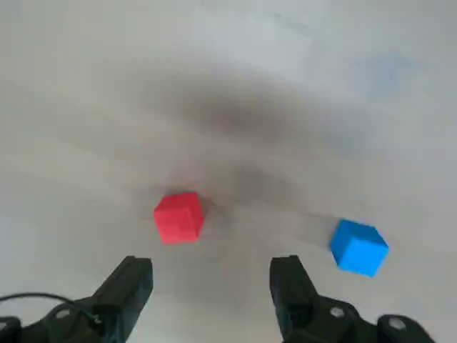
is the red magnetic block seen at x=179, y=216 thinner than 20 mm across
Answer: no
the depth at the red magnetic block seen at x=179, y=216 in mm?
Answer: 251 mm
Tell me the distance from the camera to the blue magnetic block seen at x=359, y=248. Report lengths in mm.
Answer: 247 mm
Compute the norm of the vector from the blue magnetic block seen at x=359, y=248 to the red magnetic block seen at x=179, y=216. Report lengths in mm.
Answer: 165 mm
